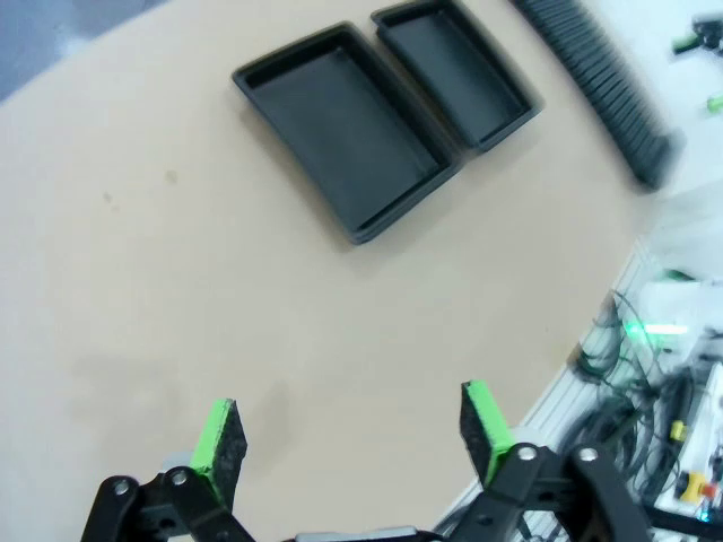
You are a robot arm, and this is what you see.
The actual distance between the spot at pixel (175, 230) and the spot at pixel (262, 68) is close to 15.9 centimetres.
Between the spot at pixel (522, 308) and the spot at pixel (29, 358), the one lying at greater depth is the spot at pixel (522, 308).
From the camera's viewpoint, the closer of the spot at pixel (627, 119) and the spot at pixel (262, 68) is the spot at pixel (262, 68).
The distance between the lens and the spot at pixel (175, 230) is 30.7 centimetres.
A straight line from the spot at pixel (627, 119) to the spot at pixel (591, 29) would be 18.1 centimetres long.
